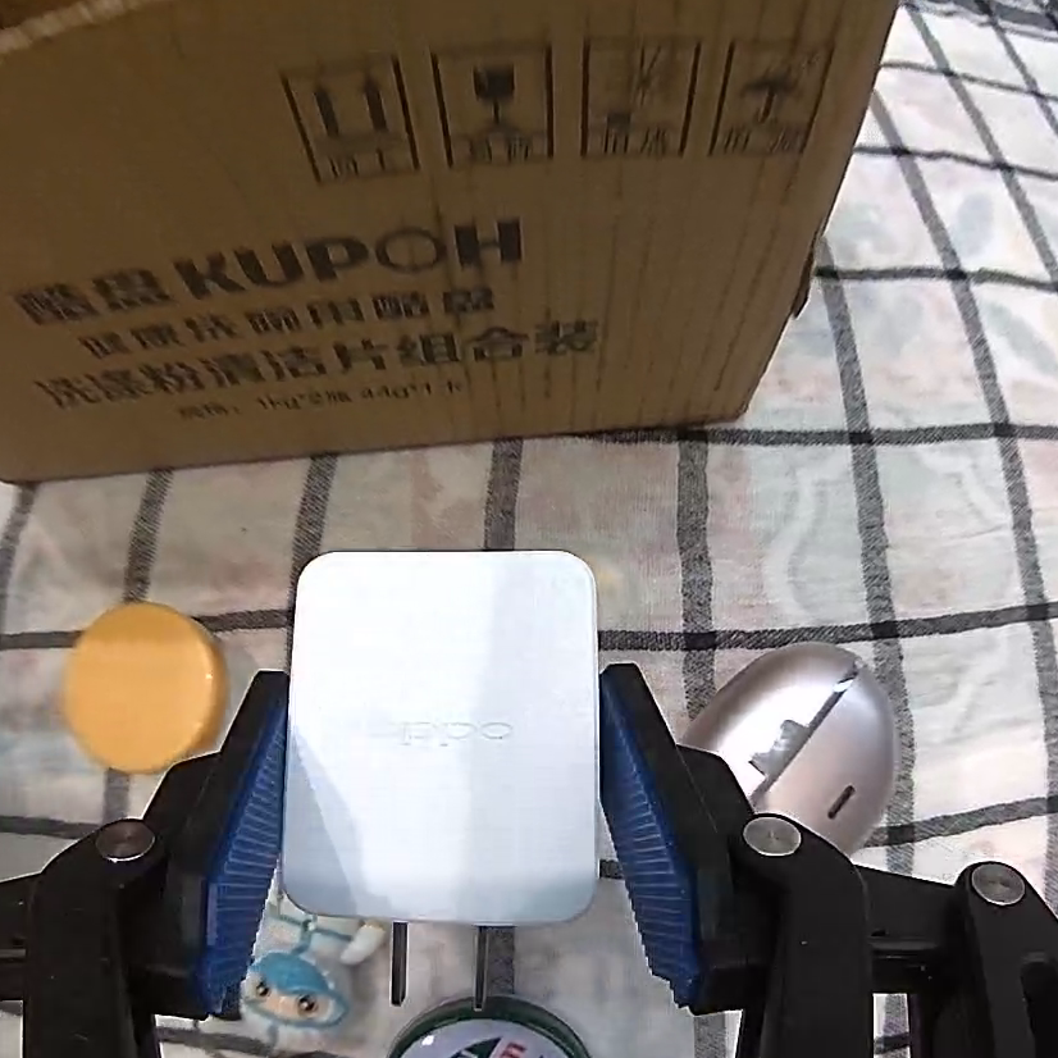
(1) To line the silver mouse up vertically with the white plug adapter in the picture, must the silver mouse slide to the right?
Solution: no
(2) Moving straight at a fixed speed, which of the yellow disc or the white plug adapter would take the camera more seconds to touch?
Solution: the yellow disc
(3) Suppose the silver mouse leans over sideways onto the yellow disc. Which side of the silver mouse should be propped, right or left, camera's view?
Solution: left
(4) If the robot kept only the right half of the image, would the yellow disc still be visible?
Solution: no
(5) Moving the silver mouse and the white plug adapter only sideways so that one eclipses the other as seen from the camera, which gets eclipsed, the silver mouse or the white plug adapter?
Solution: the silver mouse
